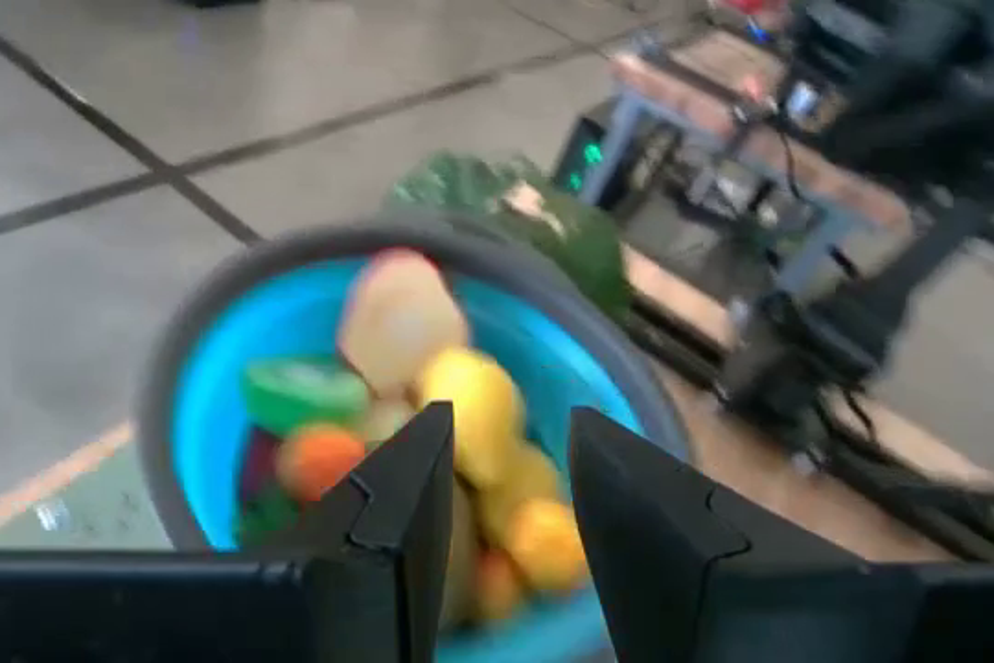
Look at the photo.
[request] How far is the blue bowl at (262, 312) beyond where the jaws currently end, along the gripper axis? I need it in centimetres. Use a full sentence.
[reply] Only counting the approach direction, the blue bowl at (262, 312) is forward of the fingertip plane by 12.5 cm.
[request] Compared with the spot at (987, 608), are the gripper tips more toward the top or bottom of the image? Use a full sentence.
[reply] The gripper tips are closer to the top edge than the spot at (987, 608).
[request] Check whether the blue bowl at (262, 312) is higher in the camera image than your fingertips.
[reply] Yes.
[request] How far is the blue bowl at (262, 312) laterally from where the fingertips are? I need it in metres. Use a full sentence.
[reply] To line the gripper up with the blue bowl at (262, 312), it needs to move 0.086 m to the left.
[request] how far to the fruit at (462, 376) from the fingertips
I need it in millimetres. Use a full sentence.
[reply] The Euclidean distance from the gripper fingertips to the fruit at (462, 376) is 123 mm.
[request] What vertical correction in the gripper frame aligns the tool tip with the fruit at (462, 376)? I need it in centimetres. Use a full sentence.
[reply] For the arm to point straight at the fruit at (462, 376), its up/down shift in gripper coordinates is 3.8 cm down.
